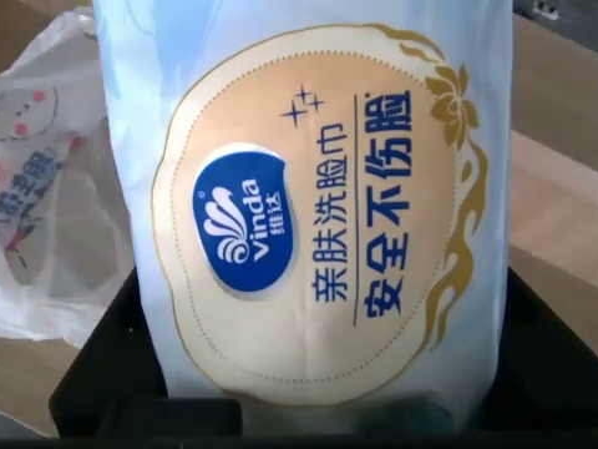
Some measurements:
The bag at <11, 213>: less than 80 cm from camera? Yes
Is the surface at <151, 144> or the surface at <75, 84> the nearer one? The surface at <151, 144>
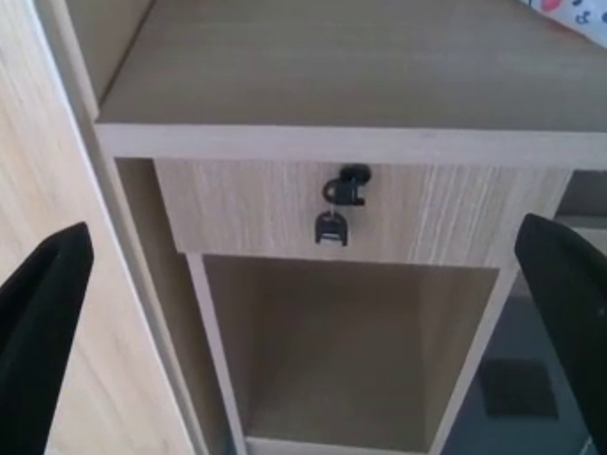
The keyed drawer at <340, 215>: less than 20 cm from camera? No
Is the surface at <144, 374> or the surface at <117, 293> the nearer one? The surface at <117, 293>
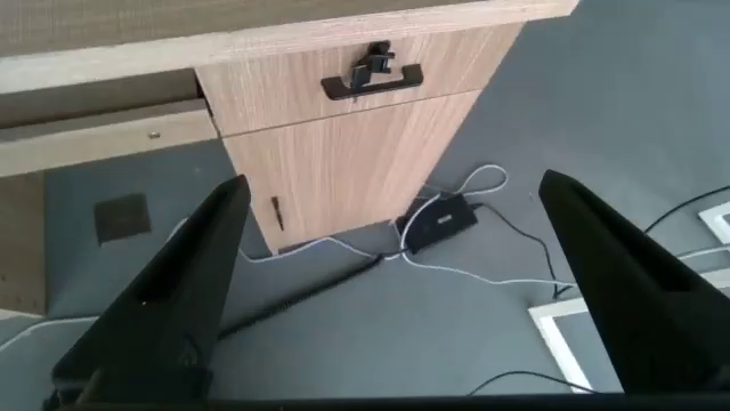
The surface at <146, 131>: less than 20 cm from camera? No
